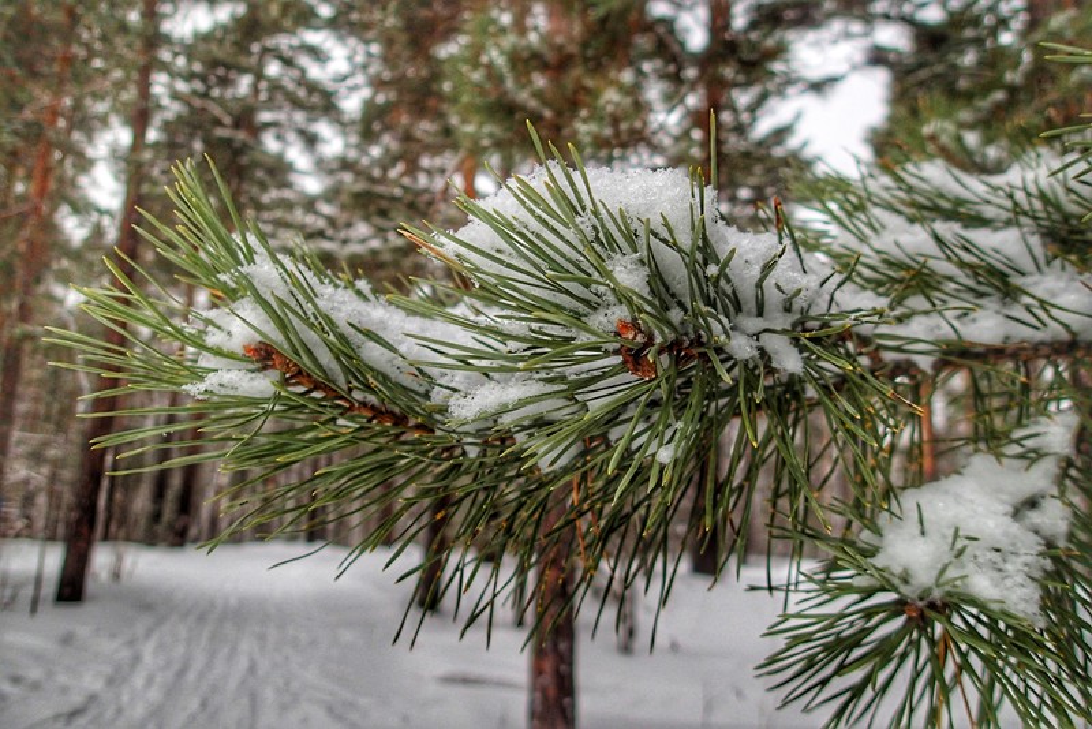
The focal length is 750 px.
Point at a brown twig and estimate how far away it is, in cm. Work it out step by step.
Position in the image: (325, 389)
Edge pixels: (243, 347), (432, 433)
Size in pixels = sqrt((432 - 243)**2 + (433 - 347)**2) = 208 px
Real size ~ 5.7 cm
Depth = focal length * real size / size in pixels = 750 * 5.7 / 208 = 20.6 cm
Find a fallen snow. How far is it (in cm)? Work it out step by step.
Position in the image: (984, 524)
Edge pixels: (902, 590), (1077, 421)
Size in pixels = sqrt((1077 - 902)**2 + (590 - 421)**2) = 243 px
Real size ~ 6.7 cm
Depth = focal length * real size / size in pixels = 750 * 6.7 / 243 = 20.7 cm
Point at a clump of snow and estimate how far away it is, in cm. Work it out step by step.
Position in the image: (644, 261)
Edge pixels: (440, 236), (808, 305)
Size in pixels = sqrt((808 - 440)**2 + (305 - 236)**2) = 374 px
Real size ~ 9.0 cm
Depth = focal length * real size / size in pixels = 750 * 9.0 / 374 = 18.0 cm
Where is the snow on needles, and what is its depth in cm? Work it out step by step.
Position in the image: (537, 305)
Edge pixels: (198, 359), (826, 266)
Size in pixels = sqrt((826 - 198)**2 + (359 - 266)**2) = 635 px
Real size ~ 15.8 cm
Depth = focal length * real size / size in pixels = 750 * 15.8 / 635 = 18.7 cm
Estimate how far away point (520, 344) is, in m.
0.19
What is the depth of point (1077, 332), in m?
0.24
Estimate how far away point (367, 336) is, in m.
0.21
